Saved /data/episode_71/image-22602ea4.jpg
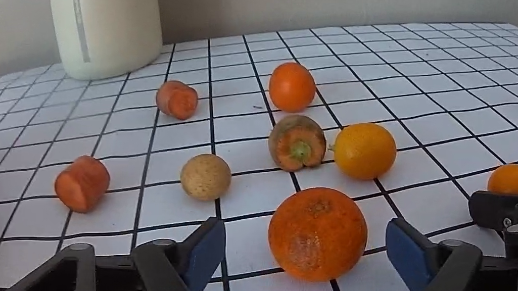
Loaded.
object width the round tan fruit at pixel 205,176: 3.0 cm
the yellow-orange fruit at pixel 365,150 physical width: 3.8 cm
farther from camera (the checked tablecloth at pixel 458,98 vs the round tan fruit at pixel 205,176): The checked tablecloth
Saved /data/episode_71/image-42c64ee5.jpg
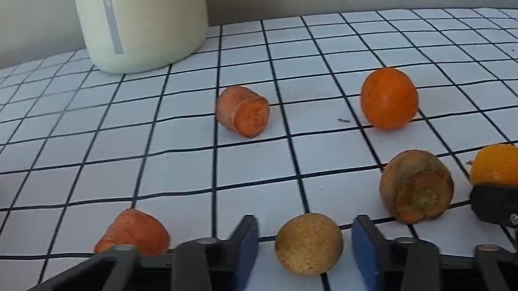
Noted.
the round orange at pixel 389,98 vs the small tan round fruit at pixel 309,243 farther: The round orange
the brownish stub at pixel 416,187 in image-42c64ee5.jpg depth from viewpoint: 17.0 cm
